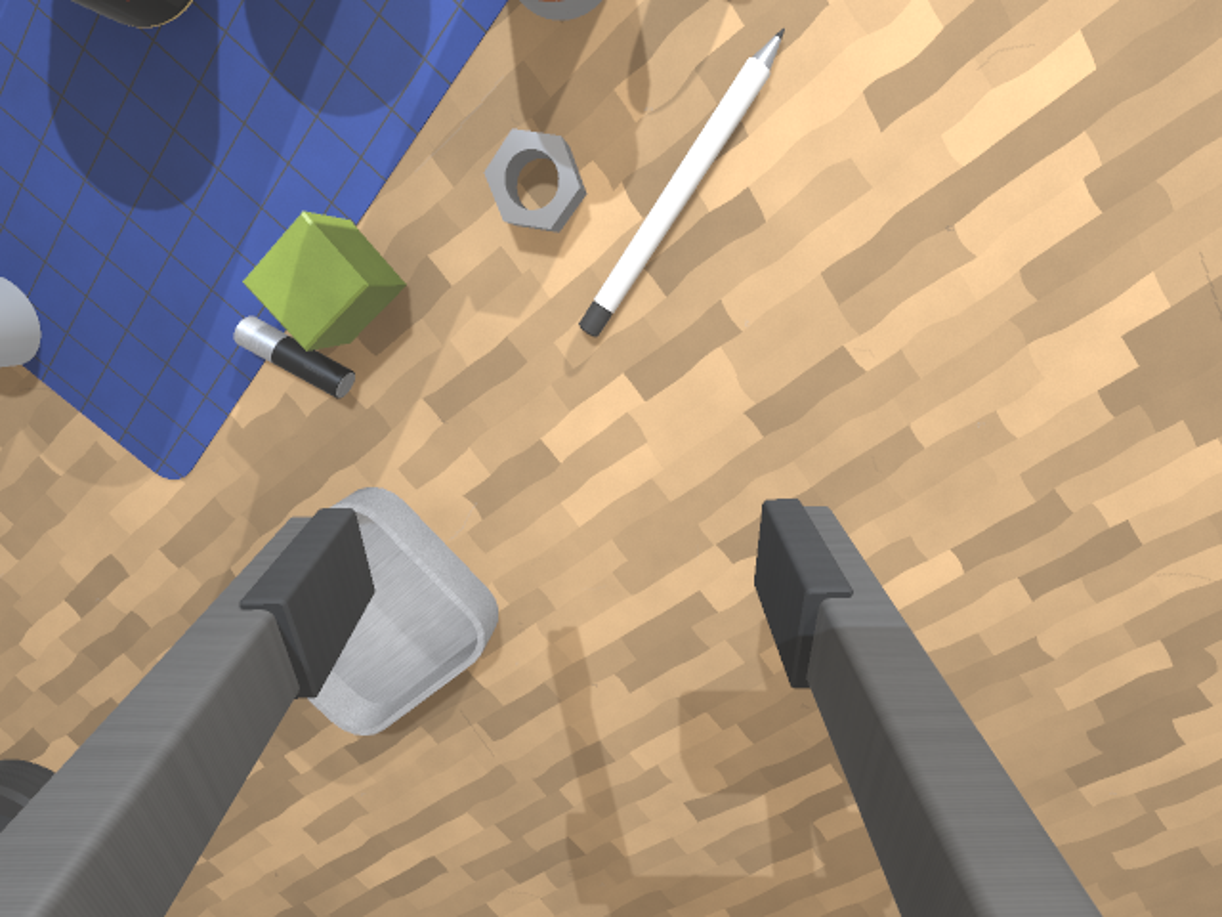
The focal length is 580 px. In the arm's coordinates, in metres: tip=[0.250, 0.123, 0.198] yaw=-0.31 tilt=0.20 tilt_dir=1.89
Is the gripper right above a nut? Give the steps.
Nut: at (510, 170)
Going straight down, the gripper lands at: (630, 398)
Offset right in the picture ≈ -0.044 m
Offset up in the picture ≈ 0.090 m
Picture right, in the arm's axes = (cos(yaw), sin(yaw)) = (cos(-0.31), sin(-0.31)) = (0.952, -0.305)
Picture up, in the arm's axes = (-sin(yaw), cos(yaw)) = (0.305, 0.952)
Move = offset right × picture right + offset up × picture up = -0.044 × (0.952, -0.305) + 0.090 × (0.305, 0.952) = (-0.014, 0.099) m
Goal = tip + move = (0.250, 0.123) + (-0.014, 0.099) = (0.236, 0.222) m
Distance to move = √((-0.014)² + 0.099²) = 0.100 m
Lined up (within 0.02 m)? 0.100 ≥ 0.02, so no
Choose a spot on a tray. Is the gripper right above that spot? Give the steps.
Tray: at (405, 619)
Going straight down, the gripper lands at: (630, 398)
Offset right in the picture ≈ -0.116 m
Offset up in the picture ≈ -0.115 m
Picture right, in the arm's axes = (cos(yaw), sin(yaw)) = (cos(-0.31), sin(-0.31)) = (0.952, -0.305)
Picture up, in the arm's axes = (-sin(yaw), cos(yaw)) = (0.305, 0.952)
Move = offset right × picture right + offset up × picture up = -0.116 × (0.952, -0.305) + (-0.115) × (0.305, 0.952) = (-0.146, -0.074) m
Goal = tip + move = (0.250, 0.123) + (-0.146, -0.074) = (0.104, 0.049) m
Distance to move = √((-0.146)² + (-0.074)²) = 0.164 m
Lined up (within 0.02 m)? 0.164 ≥ 0.02, so no
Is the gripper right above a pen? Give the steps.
Pen: at (682, 186)
Going straight down, the gripper lands at: (630, 398)
Offset right in the picture ≈ 0.022 m
Offset up in the picture ≈ 0.083 m
Picture right, in the arm's axes = (cos(yaw), sin(yaw)) = (cos(-0.31), sin(-0.31)) = (0.952, -0.305)
Picture up, in the arm's axes = (-sin(yaw), cos(yaw)) = (0.305, 0.952)
Move = offset right × picture right + offset up × picture up = 0.022 × (0.952, -0.305) + 0.083 × (0.305, 0.952) = (0.046, 0.072) m
Goal = tip + move = (0.250, 0.123) + (0.046, 0.072) = (0.296, 0.195) m
Distance to move = √(0.046² + 0.072²) = 0.085 m
Lined up (within 0.02 m)? 0.085 ≥ 0.02, so no
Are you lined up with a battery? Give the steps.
Battery: at (294, 356)
Going straight down, the gripper lands at: (630, 398)
Offset right in the picture ≈ -0.144 m
Offset up in the picture ≈ 0.020 m
Picture right, in the arm's axes = (cos(yaw), sin(yaw)) = (cos(-0.31), sin(-0.31)) = (0.952, -0.305)
Picture up, in the arm's axes = (-sin(yaw), cos(yaw)) = (0.305, 0.952)
Move = offset right × picture right + offset up × picture up = -0.144 × (0.952, -0.305) + 0.020 × (0.305, 0.952) = (-0.131, 0.063) m
Goal = tip + move = (0.250, 0.123) + (-0.131, 0.063) = (0.119, 0.186) m
Distance to move = √((-0.131)² + 0.063²) = 0.145 m
Lined up (within 0.02 m)? 0.145 ≥ 0.02, so no
